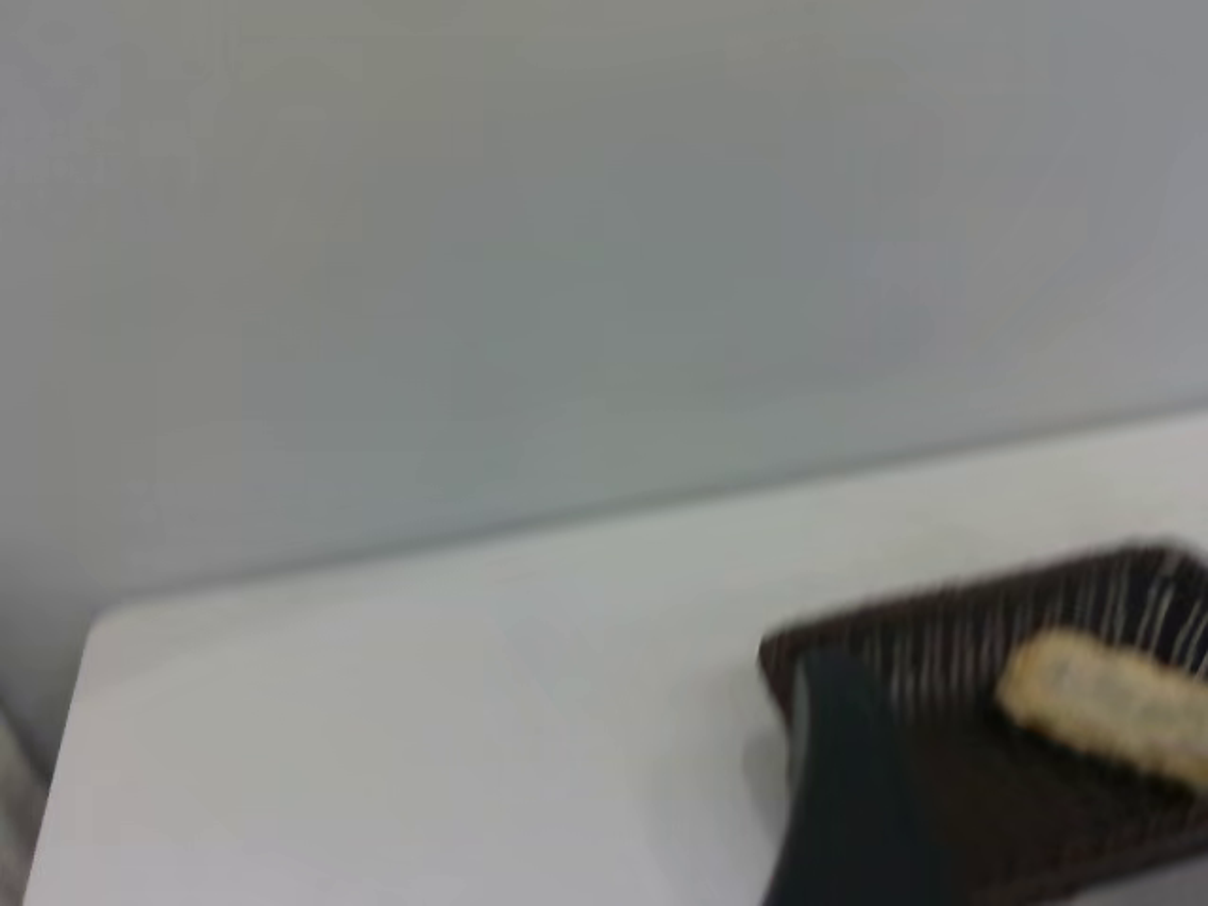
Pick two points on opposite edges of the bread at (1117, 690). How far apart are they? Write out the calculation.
Real size ≈ 6.4 cm
Opposite edges: (1096, 754), (1131, 651)
Apparent size = sqrt((1131 - 1096)^2 + (754 - 651)^2) = 109 px
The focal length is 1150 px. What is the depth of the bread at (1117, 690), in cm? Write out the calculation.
Depth = focal length * real size / apparent size = 1150 * 6.4 / 109 = 67.5 cm
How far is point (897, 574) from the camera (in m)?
0.864
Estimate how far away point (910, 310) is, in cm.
89.4
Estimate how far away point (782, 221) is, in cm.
81.9
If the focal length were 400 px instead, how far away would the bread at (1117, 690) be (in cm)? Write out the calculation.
Depth = focal length * real size / apparent size = 400 * 6.4 / 109 = 23.5 cm
